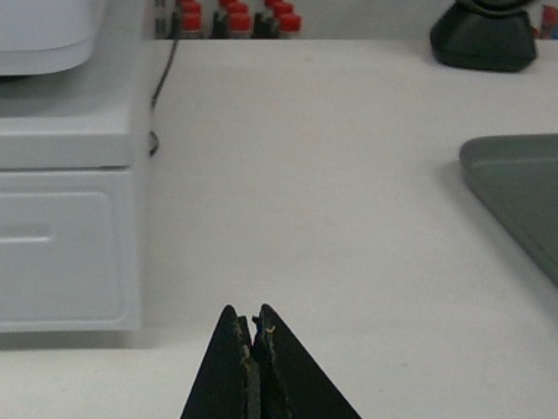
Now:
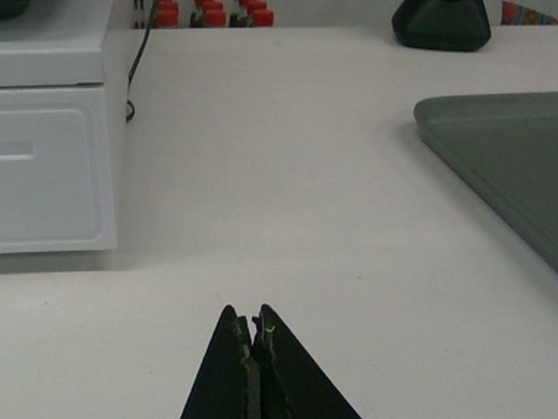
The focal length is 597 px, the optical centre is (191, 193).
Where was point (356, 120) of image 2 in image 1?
[394, 158]
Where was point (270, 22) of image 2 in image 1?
[297, 28]
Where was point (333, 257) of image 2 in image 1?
[374, 334]
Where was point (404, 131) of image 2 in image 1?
[447, 172]
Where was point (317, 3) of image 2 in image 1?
[345, 2]
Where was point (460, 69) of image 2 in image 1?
[503, 94]
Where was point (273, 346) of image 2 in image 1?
on the gripper
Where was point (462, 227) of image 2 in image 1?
[514, 299]
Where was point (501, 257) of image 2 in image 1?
out of view
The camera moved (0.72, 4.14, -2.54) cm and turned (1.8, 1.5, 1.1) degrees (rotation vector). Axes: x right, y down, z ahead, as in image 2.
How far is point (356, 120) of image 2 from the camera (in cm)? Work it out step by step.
Same point in image 1: (394, 158)
Lens distortion: small
With the camera's turn undone = (394, 158) rotated by (-1.8, -1.5, -1.1) degrees = (376, 173)
Disparity in y = 173 - 120 = 53 px
Pixels from centre = 173 - 193 = -20 px
Depth = (focal length * move down - pixels from centre * move ahead) / disparity = (597 * 4.14 - (-20) * (-2.54)) / 53 = (2471.58 - 50.8) / 53 = 2420.78 / 53 = 45.7 cm
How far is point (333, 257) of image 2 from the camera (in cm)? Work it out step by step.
Same point in image 1: (374, 334)
Lens distortion: small
With the camera's turn undone = (374, 334) rotated by (-1.8, -1.5, -1.1) degrees = (361, 349)
Disparity in y = 349 - 257 = 92 px
Pixels from centre = 349 - 193 = 156 px
Depth = (focal length * move down - pixels from centre * move ahead) / disparity = (597 * 4.14 - 156 * (-2.54)) / 92 = (2471.58 - (-396.24)) / 92 = 2867.82 / 92 = 31.2 cm
